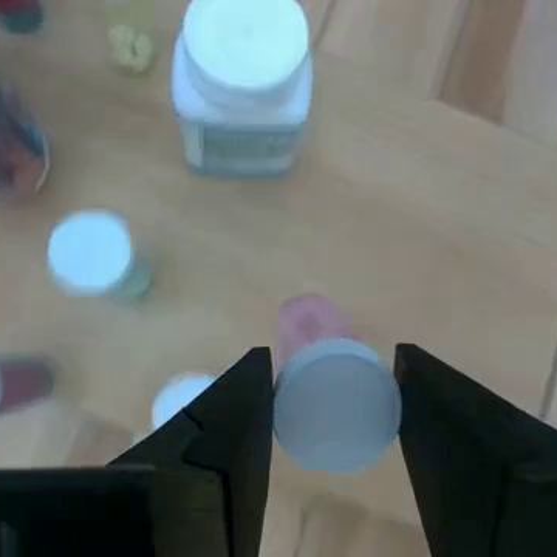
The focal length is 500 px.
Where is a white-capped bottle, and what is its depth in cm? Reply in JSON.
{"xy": [242, 62], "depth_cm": 15.0}
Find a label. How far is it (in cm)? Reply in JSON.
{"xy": [232, 152], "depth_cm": 19.9}
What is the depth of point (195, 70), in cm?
15.2
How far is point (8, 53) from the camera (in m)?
0.226
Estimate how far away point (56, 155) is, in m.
0.223
